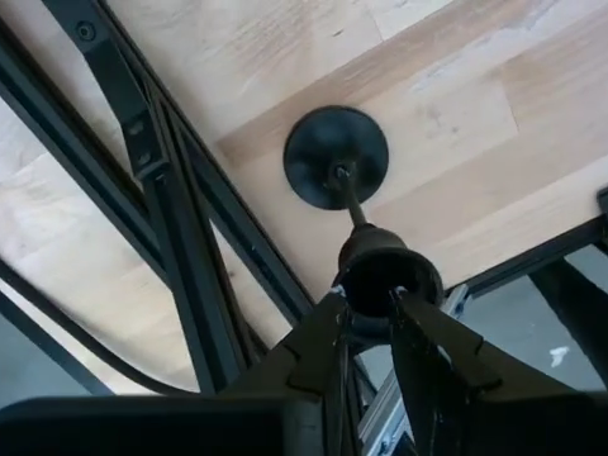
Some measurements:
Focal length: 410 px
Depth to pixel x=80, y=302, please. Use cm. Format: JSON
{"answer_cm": 33.4}
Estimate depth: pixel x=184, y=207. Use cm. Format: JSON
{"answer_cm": 21.7}
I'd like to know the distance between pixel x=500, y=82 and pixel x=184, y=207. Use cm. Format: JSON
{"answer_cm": 20.8}
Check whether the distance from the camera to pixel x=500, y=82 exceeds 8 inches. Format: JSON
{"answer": true}
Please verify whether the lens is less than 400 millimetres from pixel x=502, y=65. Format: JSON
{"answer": true}
